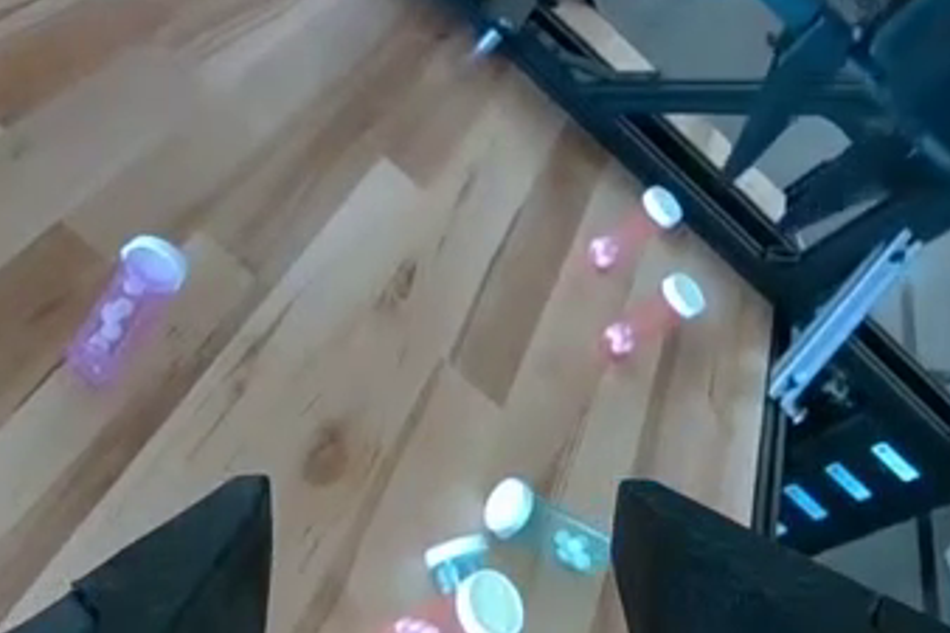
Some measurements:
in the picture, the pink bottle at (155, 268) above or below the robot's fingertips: Above.
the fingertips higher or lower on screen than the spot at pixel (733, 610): Higher.
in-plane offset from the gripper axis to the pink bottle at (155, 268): 103mm to the left, 36mm down.
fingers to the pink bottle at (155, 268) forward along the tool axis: 272mm.
